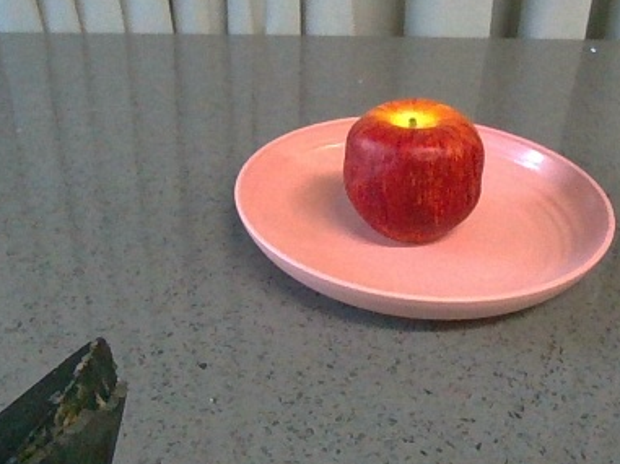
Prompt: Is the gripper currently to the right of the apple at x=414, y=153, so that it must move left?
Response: no

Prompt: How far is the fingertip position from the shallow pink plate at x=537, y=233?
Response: ~27.0 cm

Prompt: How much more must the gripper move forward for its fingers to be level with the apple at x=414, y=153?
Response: ~19.7 cm

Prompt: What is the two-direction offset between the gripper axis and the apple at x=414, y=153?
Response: 3.6 cm right, 5.8 cm down

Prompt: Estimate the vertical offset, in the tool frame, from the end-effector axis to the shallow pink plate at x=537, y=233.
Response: 11.5 cm down

